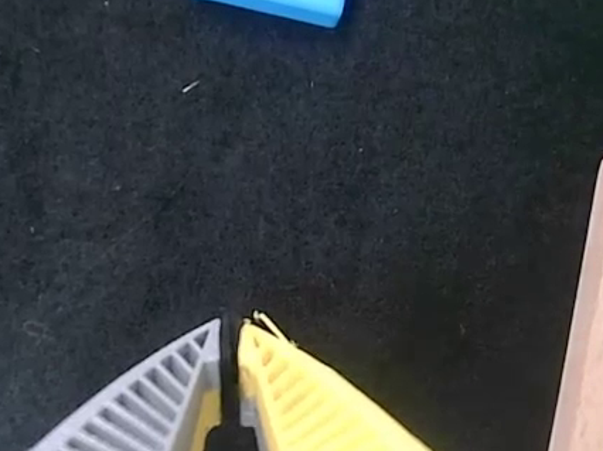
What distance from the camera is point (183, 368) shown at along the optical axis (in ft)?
0.367

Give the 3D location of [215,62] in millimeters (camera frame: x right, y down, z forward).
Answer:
(-19, -36, 144)

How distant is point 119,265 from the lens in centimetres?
13.8

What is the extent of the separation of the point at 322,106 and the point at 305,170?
1.5 centimetres

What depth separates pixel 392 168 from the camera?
0.147 meters

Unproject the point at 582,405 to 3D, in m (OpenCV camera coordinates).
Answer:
(0.059, 0.038, 0.140)

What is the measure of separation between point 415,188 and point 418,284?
0.071ft

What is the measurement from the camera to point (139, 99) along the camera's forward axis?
14.1cm

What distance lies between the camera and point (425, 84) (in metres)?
0.149

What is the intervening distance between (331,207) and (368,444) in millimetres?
63

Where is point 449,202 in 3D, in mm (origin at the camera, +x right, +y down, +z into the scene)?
(33, -5, 147)

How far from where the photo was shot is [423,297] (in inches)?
5.72

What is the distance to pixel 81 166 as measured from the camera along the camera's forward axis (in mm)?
138

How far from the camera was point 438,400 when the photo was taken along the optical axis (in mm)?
144

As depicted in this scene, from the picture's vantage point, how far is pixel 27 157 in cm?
13.7

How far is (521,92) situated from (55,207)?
4.23 inches

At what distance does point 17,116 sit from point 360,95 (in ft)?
0.248

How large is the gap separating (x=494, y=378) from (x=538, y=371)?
1.0 centimetres
